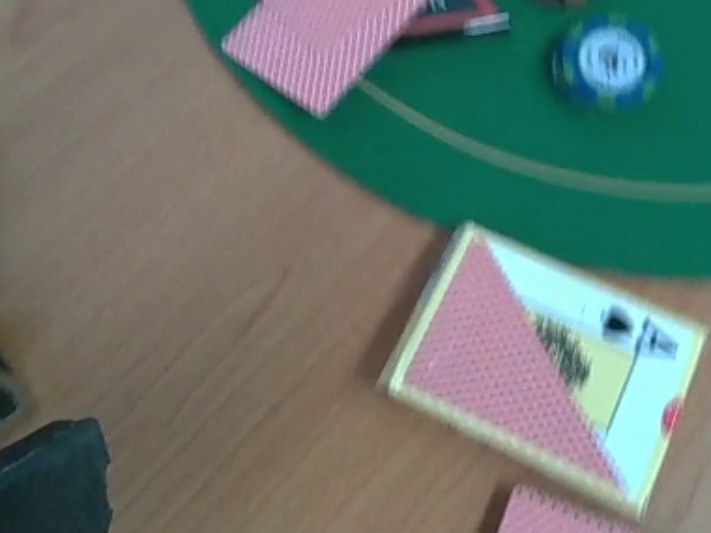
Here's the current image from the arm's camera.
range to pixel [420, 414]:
26 centimetres
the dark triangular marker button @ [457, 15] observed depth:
30 centimetres
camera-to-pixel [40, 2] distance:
34 centimetres
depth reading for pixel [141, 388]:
28 centimetres
